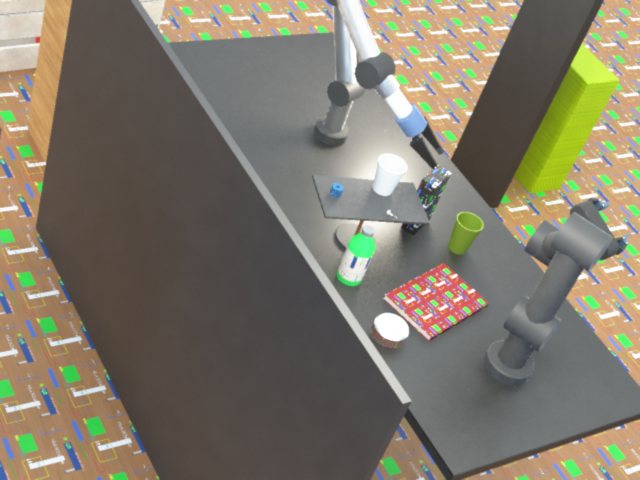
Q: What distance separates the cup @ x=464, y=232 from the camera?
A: 2.91 m
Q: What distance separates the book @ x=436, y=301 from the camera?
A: 2.79 m
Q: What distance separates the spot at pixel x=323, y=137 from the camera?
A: 3.15 m
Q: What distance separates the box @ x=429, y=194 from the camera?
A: 2.89 m
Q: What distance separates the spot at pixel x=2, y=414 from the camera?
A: 3.06 m
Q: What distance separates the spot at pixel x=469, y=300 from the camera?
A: 2.83 m
